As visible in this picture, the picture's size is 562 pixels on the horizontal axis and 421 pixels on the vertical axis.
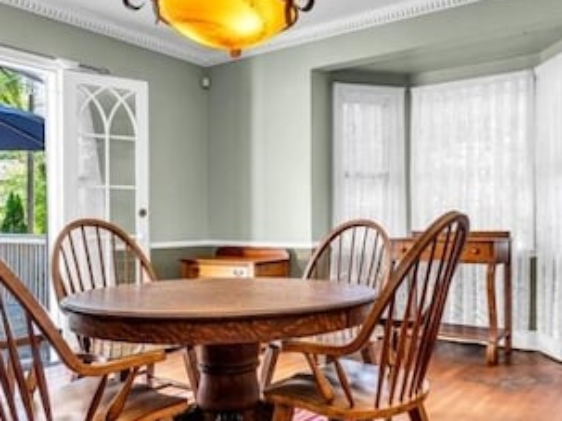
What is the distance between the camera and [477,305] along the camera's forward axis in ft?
14.3

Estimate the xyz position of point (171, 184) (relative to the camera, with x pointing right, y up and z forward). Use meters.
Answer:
(-0.92, 0.22, 4.87)

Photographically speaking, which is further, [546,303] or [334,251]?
[334,251]

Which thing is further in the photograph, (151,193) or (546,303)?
(151,193)

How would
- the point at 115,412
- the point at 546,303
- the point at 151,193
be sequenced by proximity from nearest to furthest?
the point at 115,412, the point at 546,303, the point at 151,193

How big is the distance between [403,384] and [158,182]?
138 inches

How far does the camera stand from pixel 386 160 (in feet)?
15.7

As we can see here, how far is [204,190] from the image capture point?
203 inches

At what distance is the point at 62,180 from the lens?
4050mm

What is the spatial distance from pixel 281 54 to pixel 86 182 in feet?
6.11

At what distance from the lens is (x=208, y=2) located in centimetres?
192

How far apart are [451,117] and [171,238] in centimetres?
257

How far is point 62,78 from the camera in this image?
13.5 feet

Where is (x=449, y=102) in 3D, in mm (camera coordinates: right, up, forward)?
(1421, 897, 4562)

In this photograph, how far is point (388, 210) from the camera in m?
4.76

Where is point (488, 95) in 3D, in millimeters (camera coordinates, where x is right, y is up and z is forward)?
(1665, 915, 4325)

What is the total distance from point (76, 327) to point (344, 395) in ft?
2.68

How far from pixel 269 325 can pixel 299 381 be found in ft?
1.41

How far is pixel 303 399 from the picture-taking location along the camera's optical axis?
5.49 feet

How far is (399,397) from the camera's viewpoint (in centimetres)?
162

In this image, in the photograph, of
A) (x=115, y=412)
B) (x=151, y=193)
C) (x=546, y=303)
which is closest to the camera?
(x=115, y=412)

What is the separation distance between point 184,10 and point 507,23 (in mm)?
2389
